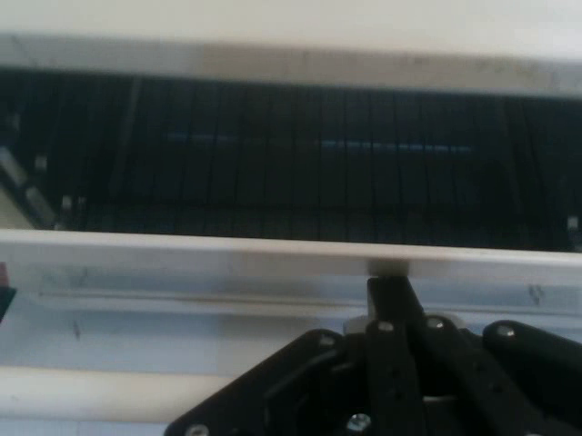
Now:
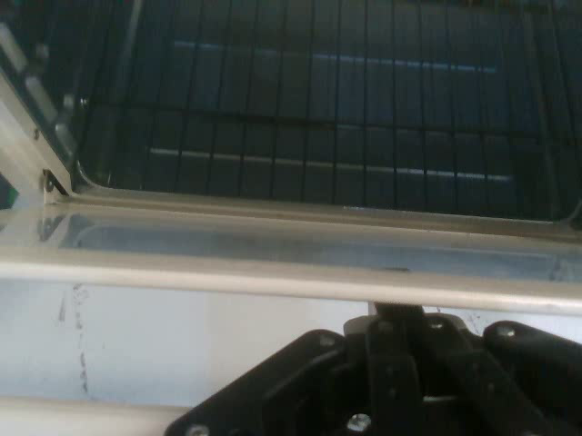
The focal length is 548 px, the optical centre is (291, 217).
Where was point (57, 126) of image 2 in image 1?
[56, 226]
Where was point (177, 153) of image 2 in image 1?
hidden
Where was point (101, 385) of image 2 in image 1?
out of view
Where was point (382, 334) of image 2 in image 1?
on the gripper
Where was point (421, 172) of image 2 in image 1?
hidden
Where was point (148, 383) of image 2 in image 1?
out of view
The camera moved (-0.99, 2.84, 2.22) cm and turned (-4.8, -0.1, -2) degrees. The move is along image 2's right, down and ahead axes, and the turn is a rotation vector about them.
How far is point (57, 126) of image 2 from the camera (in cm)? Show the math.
In image 1: (56, 226)
Lens distortion: small
Corrected for the turn = (56, 226) rotated by (4.8, 0.1, 2) degrees = (57, 172)
Disparity in y = 172 - 126 = 46 px
Pixels from centre = 172 - 217 = -45 px
Depth = (focal length * move down - pixels from centre * move ahead) / disparity = (548 * 2.84 - (-45) * 2.22) / 46 = (1556.32 - (-99.9)) / 46 = 1656.22 / 46 = 36.0 cm
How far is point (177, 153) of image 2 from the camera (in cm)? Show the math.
In image 1: hidden, so can't triangulate
Estimated depth ~ 42.3 cm
